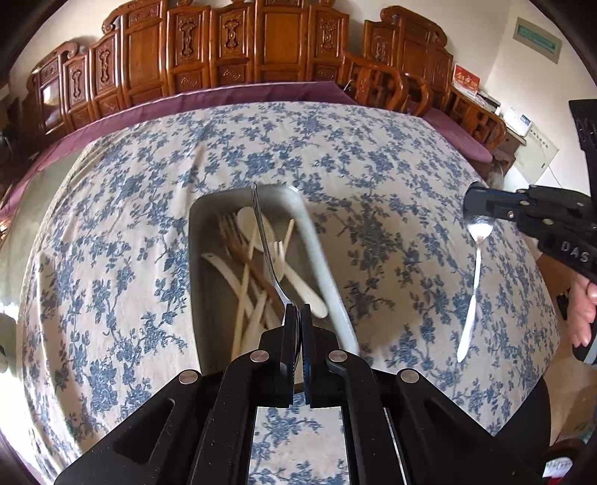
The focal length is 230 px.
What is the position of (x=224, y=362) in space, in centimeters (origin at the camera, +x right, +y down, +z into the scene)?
(-6.9, 10.2, 19.1)

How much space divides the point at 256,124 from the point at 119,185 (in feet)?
0.985

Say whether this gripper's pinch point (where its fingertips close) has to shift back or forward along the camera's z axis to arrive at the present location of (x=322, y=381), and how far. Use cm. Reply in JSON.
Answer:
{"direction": "back", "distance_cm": 6.0}

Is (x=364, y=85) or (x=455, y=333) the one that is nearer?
(x=455, y=333)

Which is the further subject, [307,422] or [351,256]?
[351,256]

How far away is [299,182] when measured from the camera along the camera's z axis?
334mm

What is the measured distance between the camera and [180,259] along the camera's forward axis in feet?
0.807

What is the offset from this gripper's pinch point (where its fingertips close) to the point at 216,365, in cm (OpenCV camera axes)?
(-7.5, 6.9, 5.6)

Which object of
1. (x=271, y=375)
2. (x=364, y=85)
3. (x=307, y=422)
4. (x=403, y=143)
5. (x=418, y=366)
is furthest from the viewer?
(x=364, y=85)

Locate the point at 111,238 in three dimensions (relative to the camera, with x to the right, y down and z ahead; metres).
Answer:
(-0.266, -0.023, 0.245)

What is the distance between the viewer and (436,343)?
8.73 inches

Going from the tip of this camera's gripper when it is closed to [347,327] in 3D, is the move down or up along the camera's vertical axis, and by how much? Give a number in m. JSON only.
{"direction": "down", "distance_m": 0.023}

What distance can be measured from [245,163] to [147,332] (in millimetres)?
288

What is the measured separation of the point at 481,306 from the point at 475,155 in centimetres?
98.4

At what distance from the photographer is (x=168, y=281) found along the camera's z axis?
0.228 meters

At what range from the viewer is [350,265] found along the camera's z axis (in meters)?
0.267

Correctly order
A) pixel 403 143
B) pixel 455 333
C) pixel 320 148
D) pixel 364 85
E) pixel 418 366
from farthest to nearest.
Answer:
1. pixel 364 85
2. pixel 403 143
3. pixel 320 148
4. pixel 455 333
5. pixel 418 366

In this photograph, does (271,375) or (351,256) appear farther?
(351,256)

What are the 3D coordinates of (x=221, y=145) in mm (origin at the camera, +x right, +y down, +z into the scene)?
(-141, -199, 373)

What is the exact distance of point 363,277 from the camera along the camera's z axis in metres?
0.260

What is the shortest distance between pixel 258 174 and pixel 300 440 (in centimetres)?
34.7

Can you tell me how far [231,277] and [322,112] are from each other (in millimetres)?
483

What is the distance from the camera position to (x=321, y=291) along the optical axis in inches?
9.03

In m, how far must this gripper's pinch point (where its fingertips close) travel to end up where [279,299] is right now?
0.090

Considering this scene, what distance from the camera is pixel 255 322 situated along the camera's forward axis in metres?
0.197

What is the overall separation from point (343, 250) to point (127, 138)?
1.777ft

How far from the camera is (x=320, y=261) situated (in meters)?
0.215
